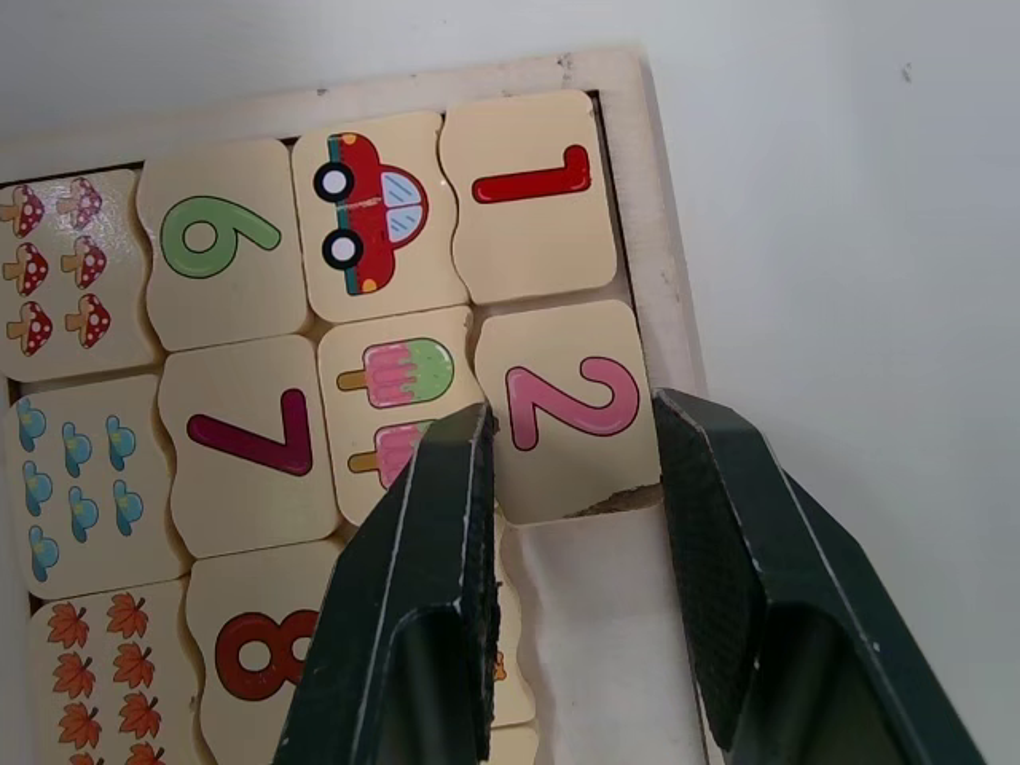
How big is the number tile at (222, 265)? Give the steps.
Physical size ≈ 3.5 cm
Edge pixels: (207, 147), (232, 342)
Apparent size = √((232 - 207)² + (342 - 147)²) = 197 px
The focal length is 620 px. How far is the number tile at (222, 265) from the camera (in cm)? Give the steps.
Depth = focal length × physical size / apparent size = 620 × 3.5 / 197 = 11.0 cm
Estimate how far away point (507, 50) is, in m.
0.111
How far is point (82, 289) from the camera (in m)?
0.108
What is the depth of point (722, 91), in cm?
11.0
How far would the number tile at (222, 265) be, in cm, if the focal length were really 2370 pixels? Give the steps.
Depth = focal length × physical size / apparent size = 2370 × 3.5 / 197 = 42.1 cm
